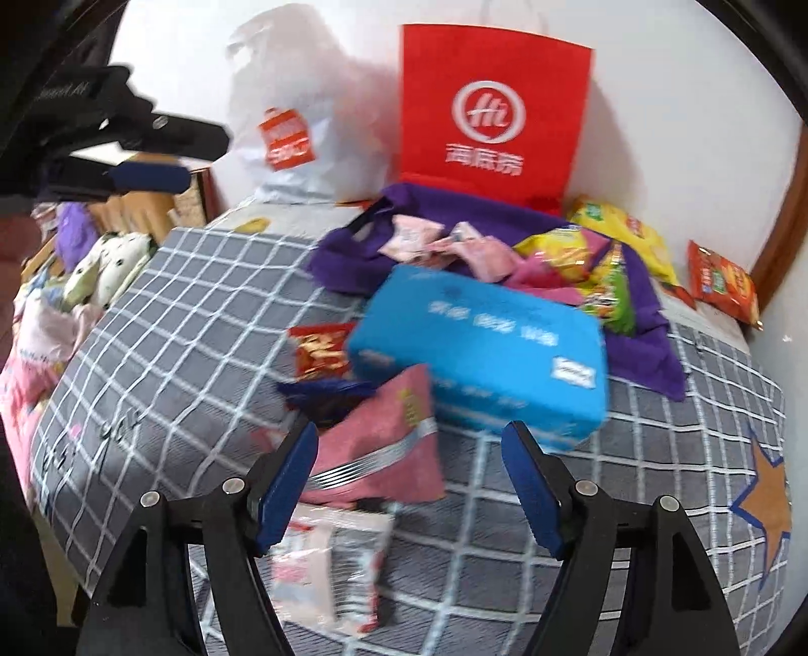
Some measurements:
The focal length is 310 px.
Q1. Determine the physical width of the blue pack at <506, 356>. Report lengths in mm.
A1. about 93 millimeters

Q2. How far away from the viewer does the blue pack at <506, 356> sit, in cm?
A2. about 16.5 centimeters

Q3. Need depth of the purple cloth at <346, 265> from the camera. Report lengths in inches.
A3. about 10.0 inches

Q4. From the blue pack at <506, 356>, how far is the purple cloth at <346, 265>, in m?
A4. about 0.156 meters

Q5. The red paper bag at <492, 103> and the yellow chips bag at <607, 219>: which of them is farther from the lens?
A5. the yellow chips bag

